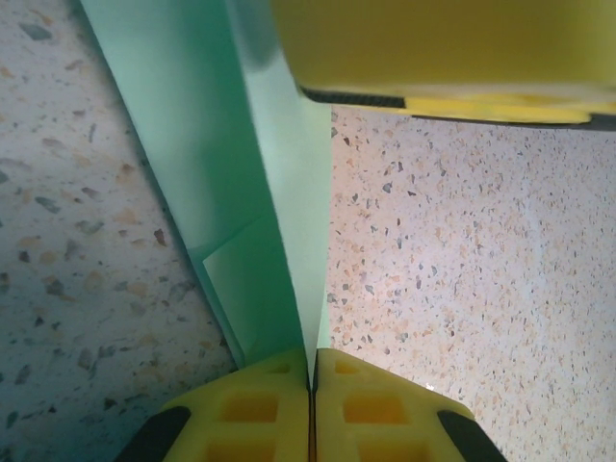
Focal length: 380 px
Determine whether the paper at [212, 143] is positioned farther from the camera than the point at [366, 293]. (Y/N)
N
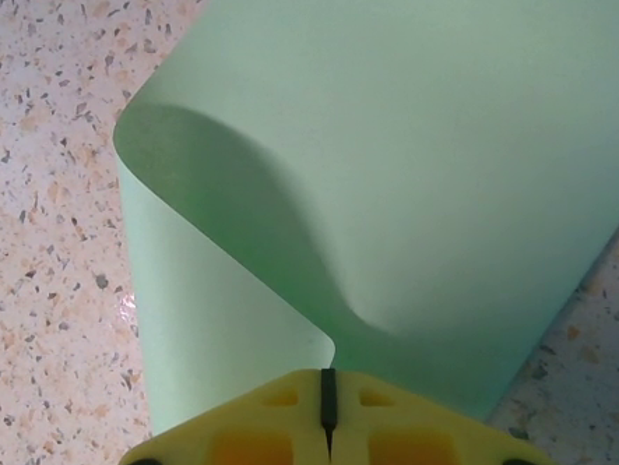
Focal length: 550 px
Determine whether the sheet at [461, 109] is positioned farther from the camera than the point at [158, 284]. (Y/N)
N
